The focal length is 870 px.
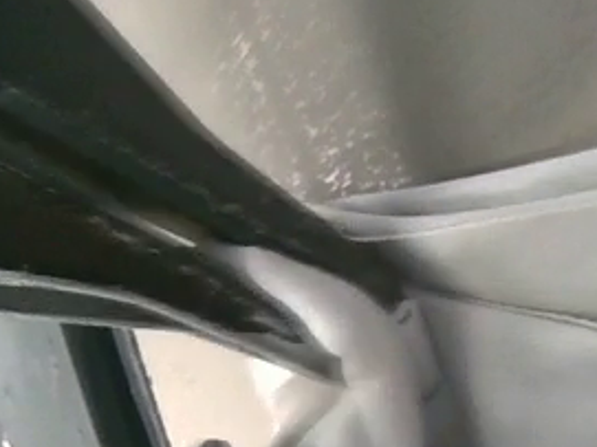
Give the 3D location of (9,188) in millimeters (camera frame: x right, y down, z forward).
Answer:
(-30, -3, 92)

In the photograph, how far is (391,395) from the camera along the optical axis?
0.113 m

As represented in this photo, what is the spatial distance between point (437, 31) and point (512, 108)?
0.018 m

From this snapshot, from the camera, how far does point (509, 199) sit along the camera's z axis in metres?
0.120

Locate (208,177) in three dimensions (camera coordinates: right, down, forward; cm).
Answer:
(-1.1, -0.5, 10.5)

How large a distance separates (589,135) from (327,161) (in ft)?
0.171

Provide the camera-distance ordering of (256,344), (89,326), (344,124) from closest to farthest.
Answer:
(256,344), (344,124), (89,326)

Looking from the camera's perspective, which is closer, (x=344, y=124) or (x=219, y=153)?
(x=219, y=153)

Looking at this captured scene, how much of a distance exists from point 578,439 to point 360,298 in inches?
1.38

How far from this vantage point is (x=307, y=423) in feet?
0.413

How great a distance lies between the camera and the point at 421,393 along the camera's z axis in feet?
0.410

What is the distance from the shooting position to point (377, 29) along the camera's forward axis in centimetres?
13.8

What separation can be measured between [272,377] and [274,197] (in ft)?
0.199

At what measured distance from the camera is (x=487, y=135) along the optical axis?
122mm

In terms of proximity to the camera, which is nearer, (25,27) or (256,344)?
(25,27)

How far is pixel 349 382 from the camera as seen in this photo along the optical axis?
11.6 cm

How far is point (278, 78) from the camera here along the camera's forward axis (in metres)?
0.159

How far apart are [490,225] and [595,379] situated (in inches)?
1.01

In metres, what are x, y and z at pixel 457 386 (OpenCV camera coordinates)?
(0.024, 0.024, 0.126)

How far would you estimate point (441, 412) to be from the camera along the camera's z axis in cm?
12.8

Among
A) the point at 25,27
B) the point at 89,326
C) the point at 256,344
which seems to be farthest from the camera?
the point at 89,326
